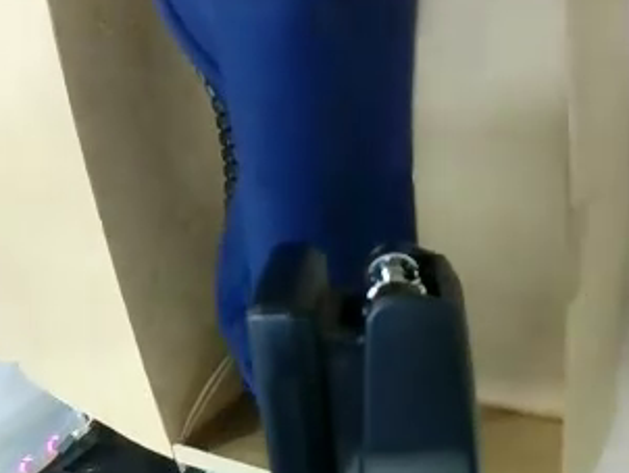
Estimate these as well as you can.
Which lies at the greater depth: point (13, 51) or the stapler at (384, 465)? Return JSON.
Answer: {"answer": "point (13, 51)"}
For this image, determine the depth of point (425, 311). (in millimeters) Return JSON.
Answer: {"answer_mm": 108}
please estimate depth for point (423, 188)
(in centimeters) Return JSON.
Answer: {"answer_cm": 30.2}
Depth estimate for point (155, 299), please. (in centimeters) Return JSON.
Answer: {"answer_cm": 31.4}
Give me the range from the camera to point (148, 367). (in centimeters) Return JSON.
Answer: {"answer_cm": 31.4}
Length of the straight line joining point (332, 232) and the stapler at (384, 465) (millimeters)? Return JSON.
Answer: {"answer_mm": 138}
